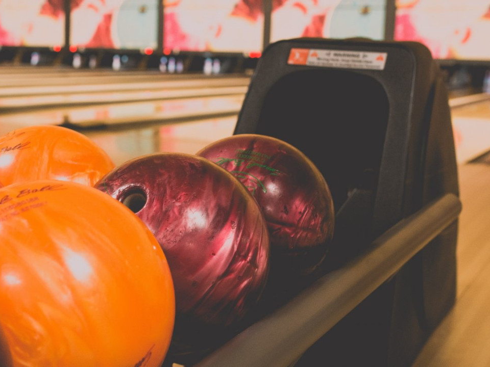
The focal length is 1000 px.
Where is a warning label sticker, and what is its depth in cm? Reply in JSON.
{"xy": [338, 58], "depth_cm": 179.9}
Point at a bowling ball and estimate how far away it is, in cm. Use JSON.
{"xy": [199, 240], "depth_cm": 121.1}
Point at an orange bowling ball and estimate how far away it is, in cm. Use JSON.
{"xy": [45, 156], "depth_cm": 142.3}
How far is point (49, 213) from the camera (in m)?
1.086
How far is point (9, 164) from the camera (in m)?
1.427
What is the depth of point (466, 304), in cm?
194.2
